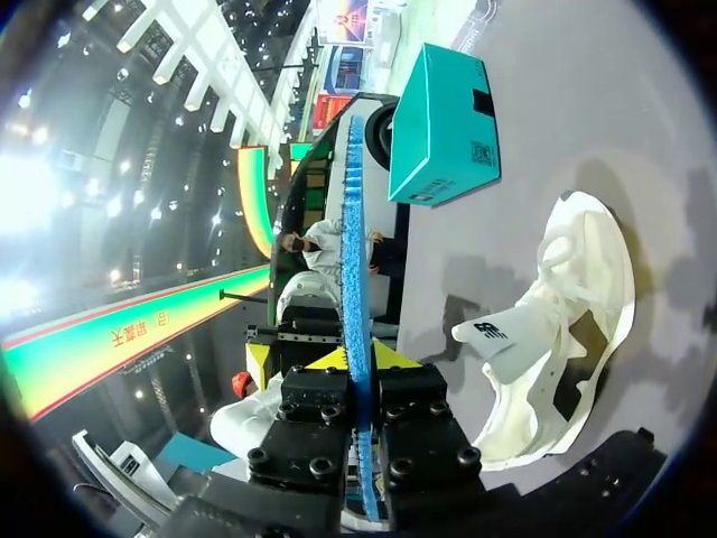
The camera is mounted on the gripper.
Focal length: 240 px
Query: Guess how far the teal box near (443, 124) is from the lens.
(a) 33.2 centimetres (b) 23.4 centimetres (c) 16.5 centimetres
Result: (a) 33.2 centimetres
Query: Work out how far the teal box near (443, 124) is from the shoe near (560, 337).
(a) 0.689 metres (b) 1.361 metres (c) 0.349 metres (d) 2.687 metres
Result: (c) 0.349 metres
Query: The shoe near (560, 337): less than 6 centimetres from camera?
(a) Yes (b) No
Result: (b) No
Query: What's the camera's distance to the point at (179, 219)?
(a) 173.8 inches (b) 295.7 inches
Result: (a) 173.8 inches
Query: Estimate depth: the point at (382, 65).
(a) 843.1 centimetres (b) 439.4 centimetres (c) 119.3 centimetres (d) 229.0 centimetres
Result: (b) 439.4 centimetres
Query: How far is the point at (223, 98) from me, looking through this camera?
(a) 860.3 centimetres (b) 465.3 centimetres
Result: (b) 465.3 centimetres
